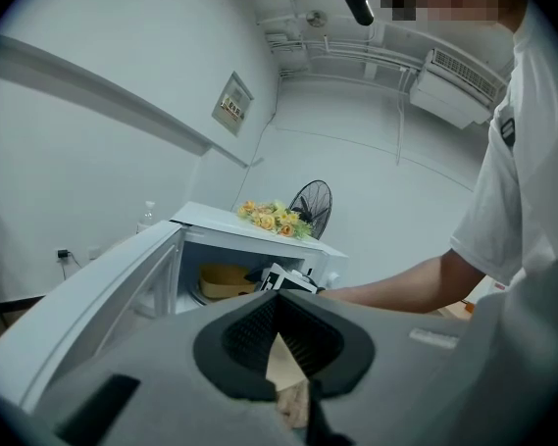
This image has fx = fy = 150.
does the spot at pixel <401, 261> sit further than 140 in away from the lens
No.

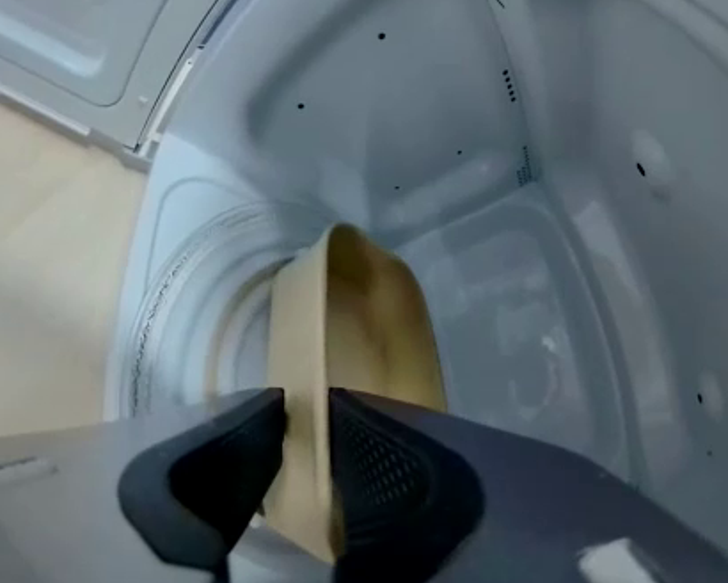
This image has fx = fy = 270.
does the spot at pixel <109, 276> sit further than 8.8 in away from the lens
No.

